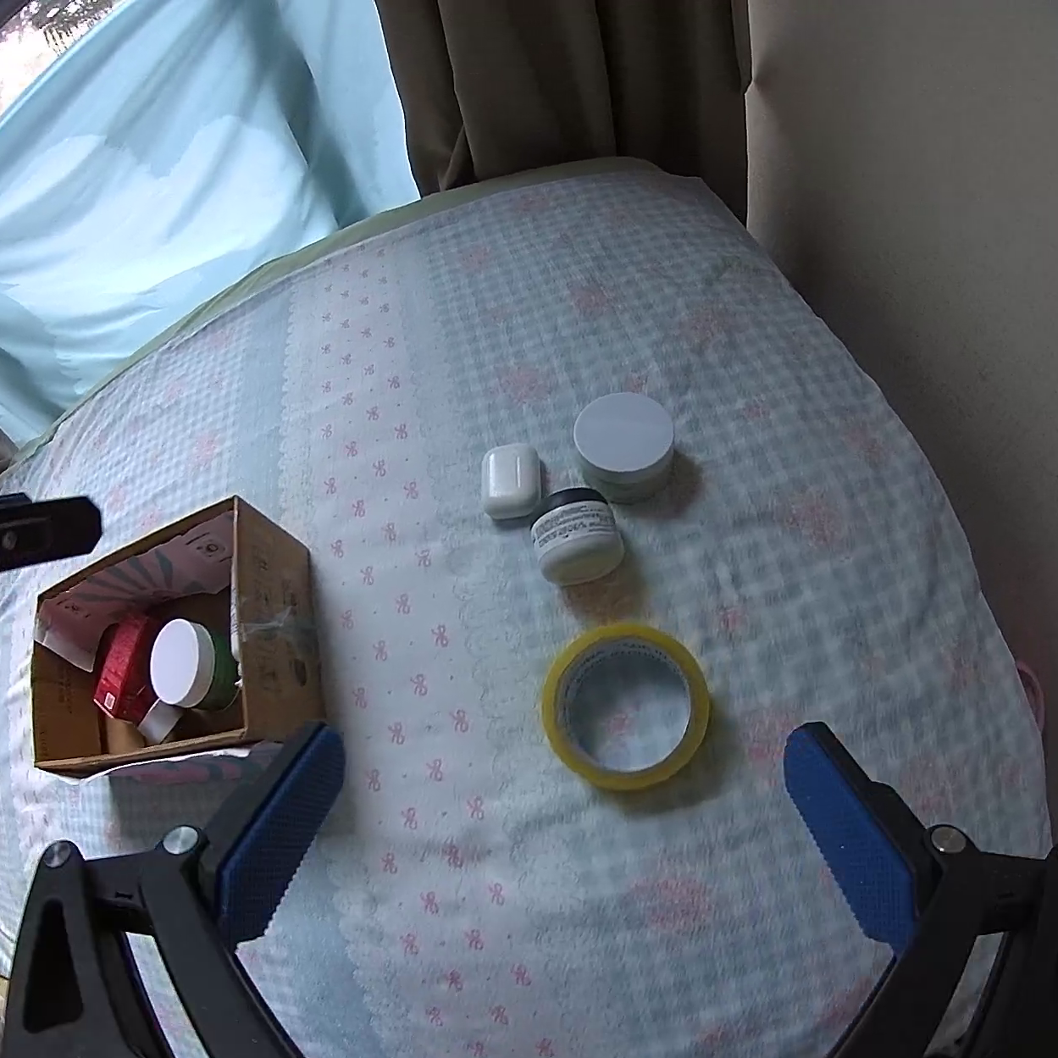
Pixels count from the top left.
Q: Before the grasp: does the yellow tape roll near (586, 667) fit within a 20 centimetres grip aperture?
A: Yes.
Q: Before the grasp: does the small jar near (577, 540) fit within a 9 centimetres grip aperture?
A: Yes.
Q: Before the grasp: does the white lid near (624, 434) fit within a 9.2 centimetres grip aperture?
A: Yes.
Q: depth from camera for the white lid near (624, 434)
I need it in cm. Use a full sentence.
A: From where the picture was taken, the white lid near (624, 434) is about 33.4 centimetres away.
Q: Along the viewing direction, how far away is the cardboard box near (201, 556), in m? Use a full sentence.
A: Along the camera's viewing axis, the cardboard box near (201, 556) is 0.337 metres out.
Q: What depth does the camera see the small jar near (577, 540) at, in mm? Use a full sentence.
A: From the lens, the small jar near (577, 540) is about 305 millimetres away.
